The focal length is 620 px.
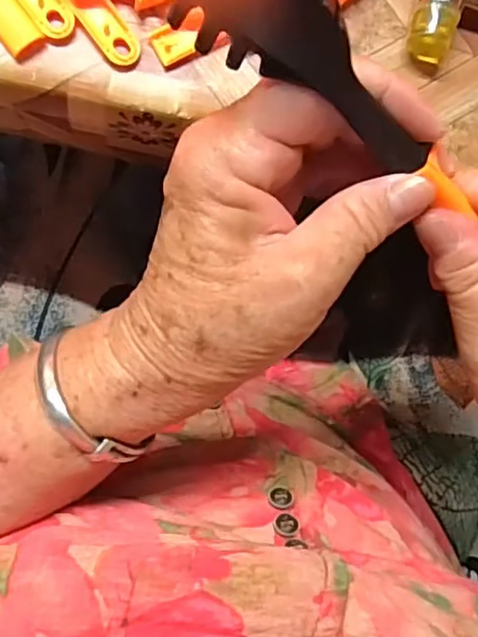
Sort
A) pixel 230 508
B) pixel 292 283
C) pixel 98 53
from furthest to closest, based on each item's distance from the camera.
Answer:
pixel 230 508
pixel 98 53
pixel 292 283

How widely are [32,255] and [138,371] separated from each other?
213mm

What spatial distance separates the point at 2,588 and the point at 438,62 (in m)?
0.255

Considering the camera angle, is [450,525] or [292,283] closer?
[292,283]

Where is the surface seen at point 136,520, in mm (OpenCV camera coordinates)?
(-39, 77, 246)

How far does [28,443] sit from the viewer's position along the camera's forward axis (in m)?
0.213

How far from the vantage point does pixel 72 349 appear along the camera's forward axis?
0.218 m

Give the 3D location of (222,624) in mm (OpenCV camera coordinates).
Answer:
(-5, 92, 195)

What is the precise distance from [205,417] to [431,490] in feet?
0.536

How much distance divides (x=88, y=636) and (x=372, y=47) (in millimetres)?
242

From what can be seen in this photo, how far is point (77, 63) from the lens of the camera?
0.243 meters

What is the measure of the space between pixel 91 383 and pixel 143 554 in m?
0.056

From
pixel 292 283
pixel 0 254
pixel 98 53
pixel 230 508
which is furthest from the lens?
pixel 0 254

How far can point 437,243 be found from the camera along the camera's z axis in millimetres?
210

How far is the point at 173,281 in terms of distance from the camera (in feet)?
0.630

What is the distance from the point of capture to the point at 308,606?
0.657 ft

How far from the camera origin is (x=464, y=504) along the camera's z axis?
0.421 m

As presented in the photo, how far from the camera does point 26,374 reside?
0.226 meters

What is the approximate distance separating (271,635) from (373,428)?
23.0cm

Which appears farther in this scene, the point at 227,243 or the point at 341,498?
the point at 341,498

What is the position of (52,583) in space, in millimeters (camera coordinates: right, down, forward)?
(-55, 79, 193)

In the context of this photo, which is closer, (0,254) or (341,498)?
(341,498)

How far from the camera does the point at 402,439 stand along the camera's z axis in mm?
413
